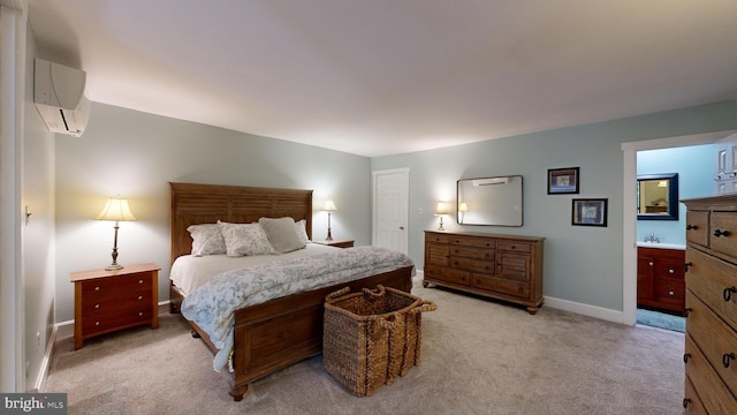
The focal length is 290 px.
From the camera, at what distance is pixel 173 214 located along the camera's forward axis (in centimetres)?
340

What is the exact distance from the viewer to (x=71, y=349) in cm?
250

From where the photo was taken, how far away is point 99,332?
2.61 metres

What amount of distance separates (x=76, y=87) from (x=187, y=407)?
2288mm

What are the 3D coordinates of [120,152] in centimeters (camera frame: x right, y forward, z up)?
(-267, 311, 59)

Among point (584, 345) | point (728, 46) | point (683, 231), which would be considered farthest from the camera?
point (683, 231)

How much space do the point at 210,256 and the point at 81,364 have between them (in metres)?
1.27

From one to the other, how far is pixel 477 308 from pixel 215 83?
378 cm

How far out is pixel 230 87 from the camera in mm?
2549

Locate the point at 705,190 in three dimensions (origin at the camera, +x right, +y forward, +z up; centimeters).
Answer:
(435, 373, 22)

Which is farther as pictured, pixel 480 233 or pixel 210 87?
pixel 480 233

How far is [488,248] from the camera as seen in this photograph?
12.7 ft

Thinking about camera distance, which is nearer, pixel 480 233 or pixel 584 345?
pixel 584 345

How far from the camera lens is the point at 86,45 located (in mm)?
1936

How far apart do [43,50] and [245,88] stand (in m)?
1.31

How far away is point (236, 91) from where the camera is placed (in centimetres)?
265

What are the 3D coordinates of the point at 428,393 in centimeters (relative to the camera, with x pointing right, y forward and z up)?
(42, 200, -129)

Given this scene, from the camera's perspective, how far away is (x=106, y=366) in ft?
7.48

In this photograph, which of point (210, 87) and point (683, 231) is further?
point (683, 231)

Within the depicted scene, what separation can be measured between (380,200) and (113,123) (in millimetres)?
4131

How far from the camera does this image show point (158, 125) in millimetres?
3352

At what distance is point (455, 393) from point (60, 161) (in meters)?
4.05

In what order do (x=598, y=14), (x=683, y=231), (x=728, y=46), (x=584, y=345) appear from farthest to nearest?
(x=683, y=231) → (x=584, y=345) → (x=728, y=46) → (x=598, y=14)
